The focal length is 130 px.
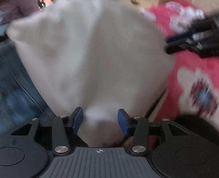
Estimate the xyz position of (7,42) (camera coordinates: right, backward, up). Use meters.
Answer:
(-0.160, -0.149, 0.072)

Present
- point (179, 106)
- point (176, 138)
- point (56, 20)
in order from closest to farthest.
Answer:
point (176, 138), point (56, 20), point (179, 106)

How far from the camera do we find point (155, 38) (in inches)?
8.00

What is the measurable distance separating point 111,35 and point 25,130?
159 millimetres

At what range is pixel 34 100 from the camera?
0.13m

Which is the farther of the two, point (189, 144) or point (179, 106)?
point (179, 106)

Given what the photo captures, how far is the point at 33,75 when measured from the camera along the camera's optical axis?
0.14 meters

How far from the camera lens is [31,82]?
0.14 m

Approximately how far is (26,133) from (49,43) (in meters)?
0.13

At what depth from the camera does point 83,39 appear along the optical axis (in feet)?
0.53

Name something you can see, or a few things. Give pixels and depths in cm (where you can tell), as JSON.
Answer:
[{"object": "white garment", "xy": [92, 49], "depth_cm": 16.1}, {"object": "pink floral bedspread", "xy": [204, 88]}]

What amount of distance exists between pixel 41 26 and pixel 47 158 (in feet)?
0.62

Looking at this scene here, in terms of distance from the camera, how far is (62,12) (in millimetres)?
179

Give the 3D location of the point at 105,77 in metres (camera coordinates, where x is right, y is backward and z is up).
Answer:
(-0.005, -0.163, 0.014)

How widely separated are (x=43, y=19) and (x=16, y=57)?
78mm

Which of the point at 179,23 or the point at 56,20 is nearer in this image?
the point at 56,20

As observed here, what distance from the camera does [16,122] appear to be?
0.11 metres

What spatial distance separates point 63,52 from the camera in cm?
15.8
